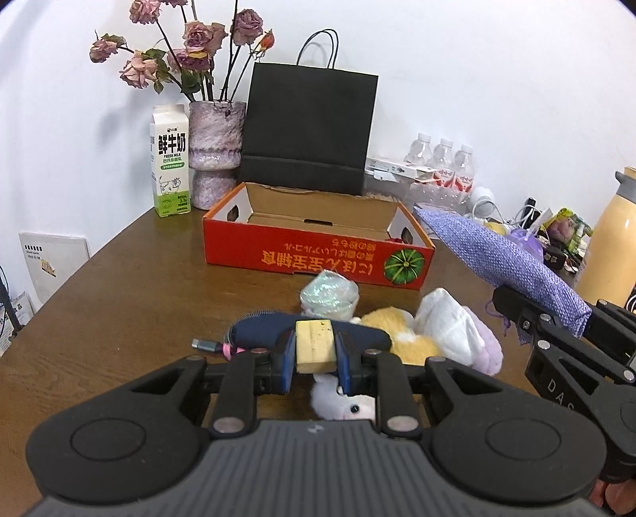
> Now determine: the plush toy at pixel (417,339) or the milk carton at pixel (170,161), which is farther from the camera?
the milk carton
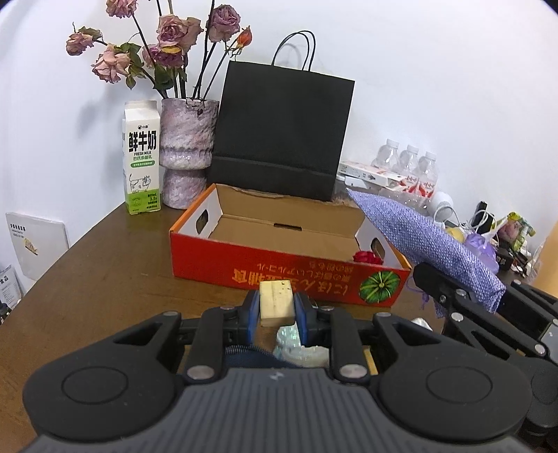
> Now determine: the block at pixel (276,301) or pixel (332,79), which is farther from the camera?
pixel (332,79)
